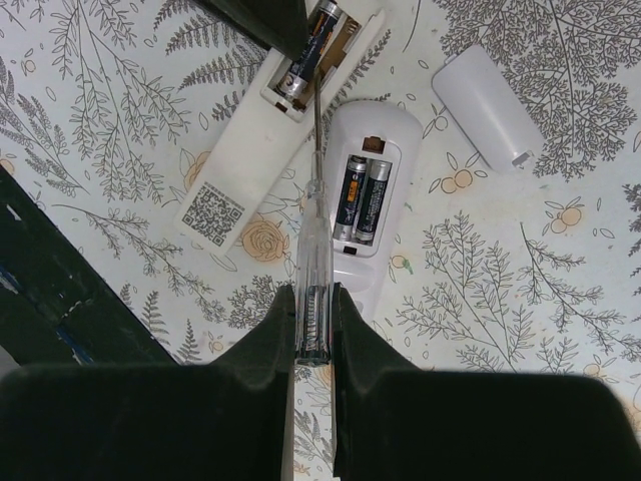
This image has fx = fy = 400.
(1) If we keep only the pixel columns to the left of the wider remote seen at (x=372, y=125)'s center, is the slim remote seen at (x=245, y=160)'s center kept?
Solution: Yes
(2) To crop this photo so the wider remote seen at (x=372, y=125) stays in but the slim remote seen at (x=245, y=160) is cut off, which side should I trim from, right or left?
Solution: Left
